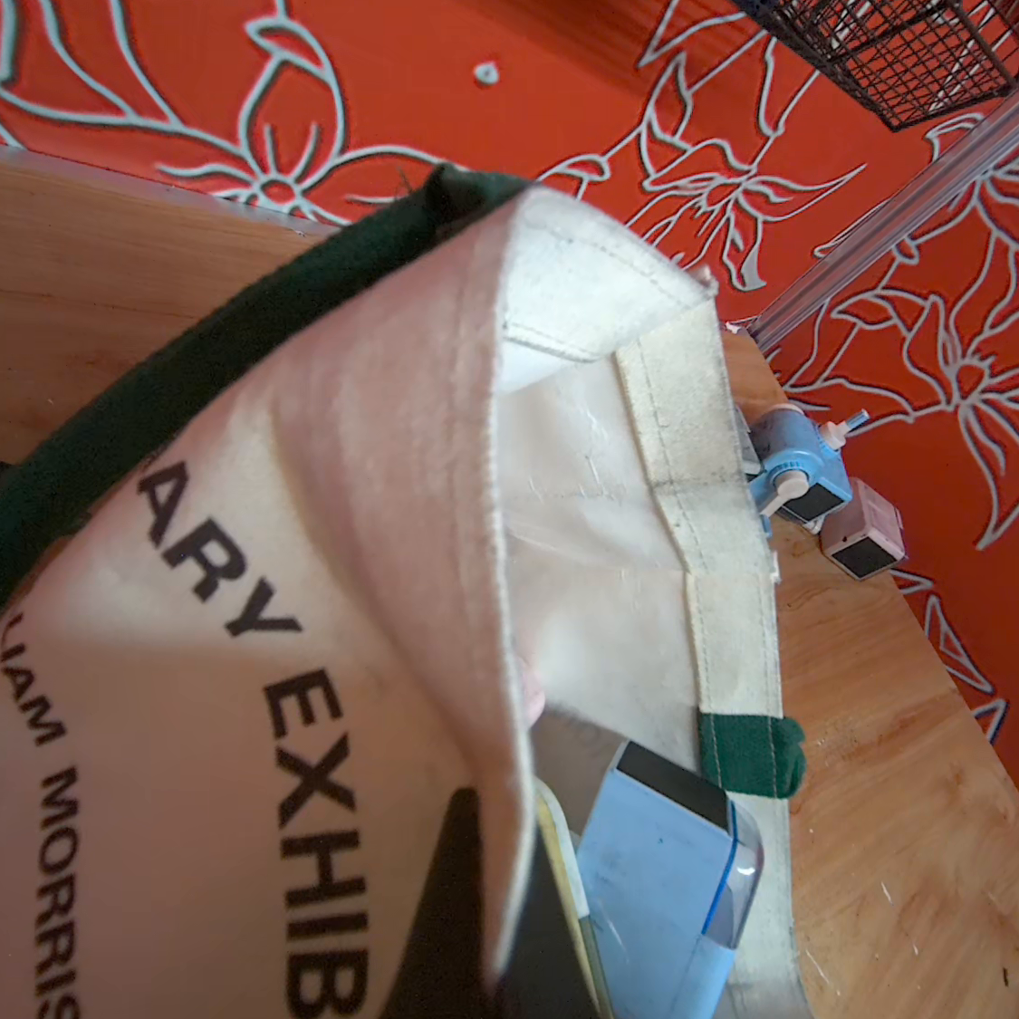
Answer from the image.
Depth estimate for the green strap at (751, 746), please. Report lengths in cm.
24.2 cm
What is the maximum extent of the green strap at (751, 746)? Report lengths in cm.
4.2 cm
